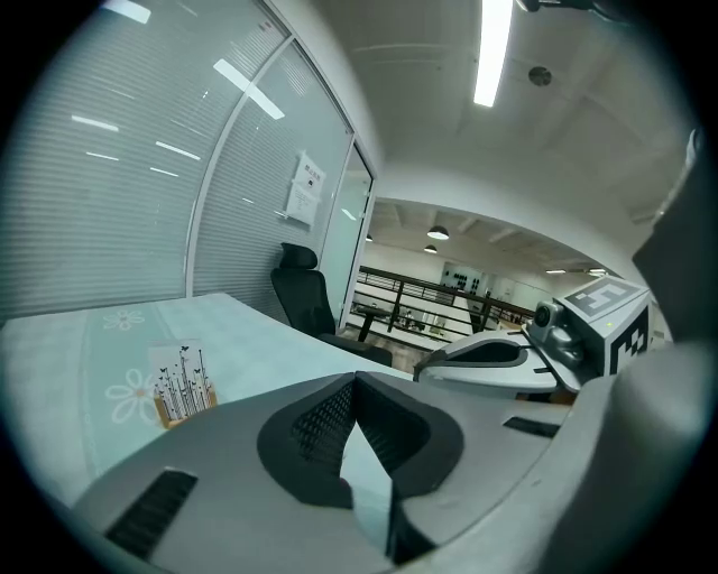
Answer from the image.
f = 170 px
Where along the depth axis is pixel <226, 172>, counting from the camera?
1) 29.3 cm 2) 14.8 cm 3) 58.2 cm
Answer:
3
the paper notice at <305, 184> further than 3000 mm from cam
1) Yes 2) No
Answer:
2
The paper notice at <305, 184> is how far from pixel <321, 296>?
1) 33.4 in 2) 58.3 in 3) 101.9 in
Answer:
1
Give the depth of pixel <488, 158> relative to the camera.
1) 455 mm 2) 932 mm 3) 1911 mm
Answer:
3
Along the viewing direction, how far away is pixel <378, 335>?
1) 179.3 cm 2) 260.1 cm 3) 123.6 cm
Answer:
2
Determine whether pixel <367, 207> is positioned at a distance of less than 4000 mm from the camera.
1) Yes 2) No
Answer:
1
